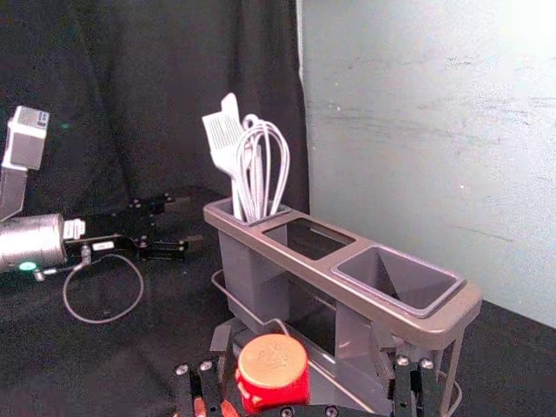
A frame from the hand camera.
Judge whether the point at (29,341) lies more than 170 mm away from the camera.

Yes

Judge whether the point at (142,266) lies more than 270 mm away from the camera.

Yes

Judge whether the point at (496,22) lies more than 290 mm away from the camera.

Yes

Judge whether the point at (499,357) lies more than 300 mm away from the camera.

Yes

Judge whether the point at (539,208) lies more than 1000 mm away from the camera.

No

Judge whether the point at (317,177) lies more than 1400 mm away from the camera.

No

